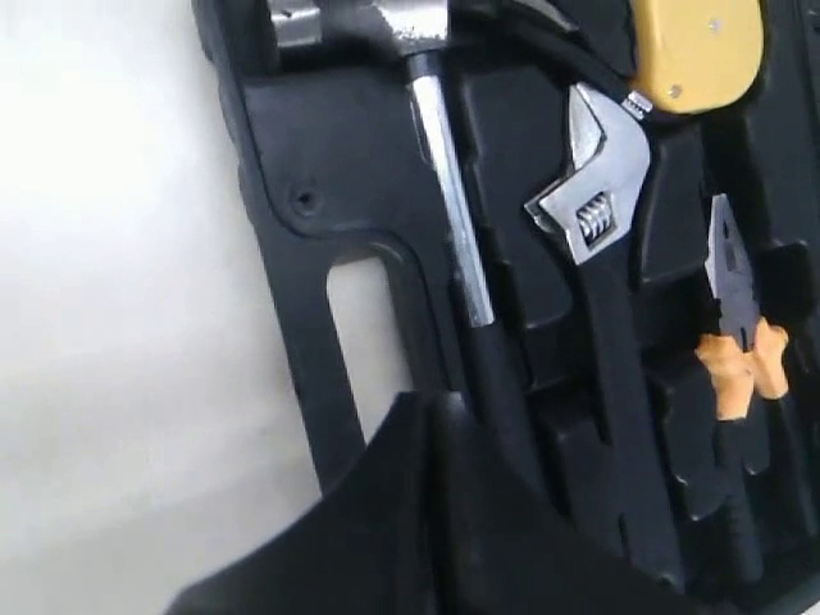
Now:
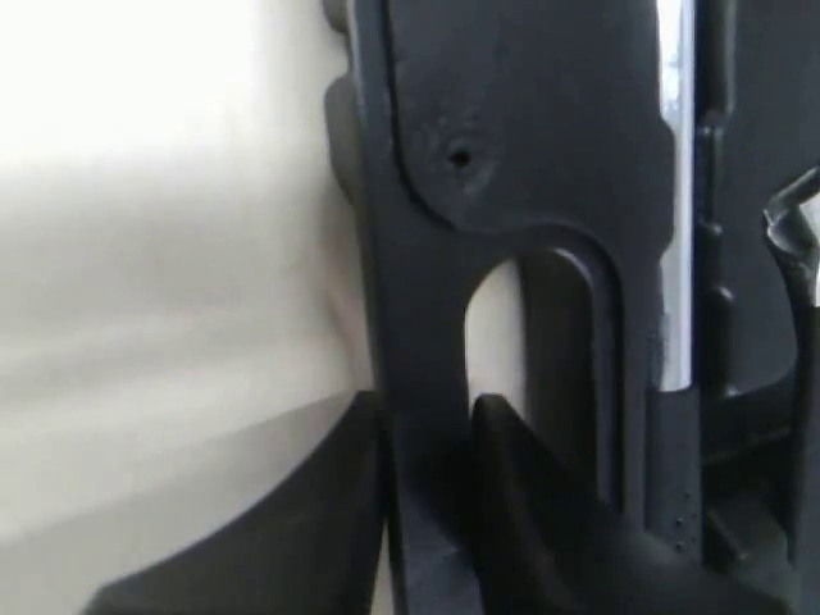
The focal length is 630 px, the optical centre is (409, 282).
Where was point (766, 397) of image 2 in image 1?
[555, 328]
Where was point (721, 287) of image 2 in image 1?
[502, 258]
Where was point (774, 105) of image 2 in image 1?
[507, 139]
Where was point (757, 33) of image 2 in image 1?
[483, 99]
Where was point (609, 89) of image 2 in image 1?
[385, 139]
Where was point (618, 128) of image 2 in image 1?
[395, 161]
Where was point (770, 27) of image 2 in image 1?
[491, 94]
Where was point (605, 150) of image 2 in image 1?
[389, 173]
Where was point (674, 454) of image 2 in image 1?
[485, 365]
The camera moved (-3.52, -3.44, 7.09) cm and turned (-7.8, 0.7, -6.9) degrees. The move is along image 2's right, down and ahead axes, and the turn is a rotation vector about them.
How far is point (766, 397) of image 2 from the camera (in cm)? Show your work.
In image 1: (555, 328)
Lens distortion: small
Corrected for the turn = (555, 328) rotated by (7.8, -0.7, 6.9) degrees = (545, 259)
Parallax in x = 545 - 766 = -221 px
Pixels from centre = 545 - 409 = 136 px
Depth = (focal length × move right - pixels from centre × move ahead) / parallax = (630 × (-3.52) - 136 × 7.09) / (-221) = (-2217.6 - 964.24) / (-221) = -3181.84 / (-221) = 14.4 cm
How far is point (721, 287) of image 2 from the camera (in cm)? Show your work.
In image 1: (502, 258)
Lens distortion: small
Corrected for the turn = (502, 258) rotated by (7.8, -0.7, 6.9) degrees = (503, 183)
Parallax in x = 503 - 721 = -218 px
Pixels from centre = 503 - 409 = 94 px
Depth = (focal length × move right - pixels from centre × move ahead) / parallax = (630 × (-3.52) - 94 × 7.09) / (-218) = (-2217.6 - 666.46) / (-218) = -2884.06 / (-218) = 13.2 cm
